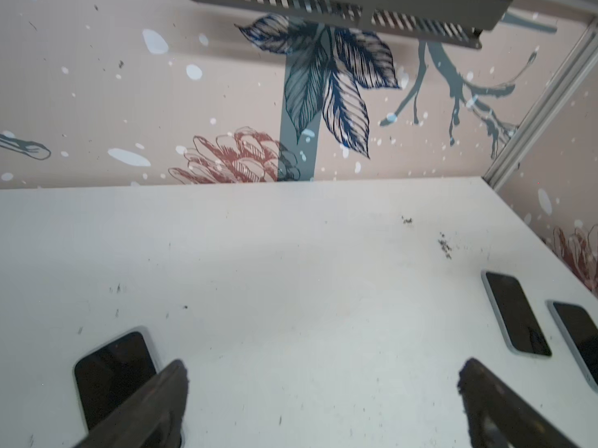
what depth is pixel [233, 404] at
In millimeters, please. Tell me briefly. Its depth is about 344 millimetres.
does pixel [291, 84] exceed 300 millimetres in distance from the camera yep
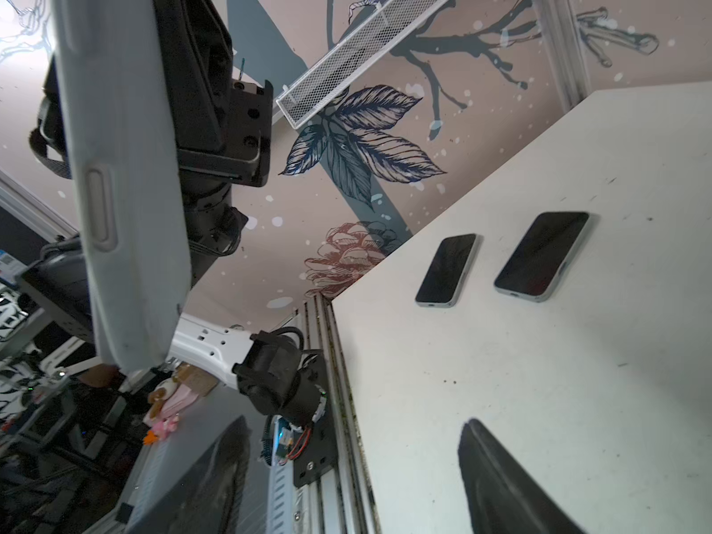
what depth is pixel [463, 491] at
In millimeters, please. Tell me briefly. Its depth is about 295 millimetres.
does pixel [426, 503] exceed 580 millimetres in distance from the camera nope
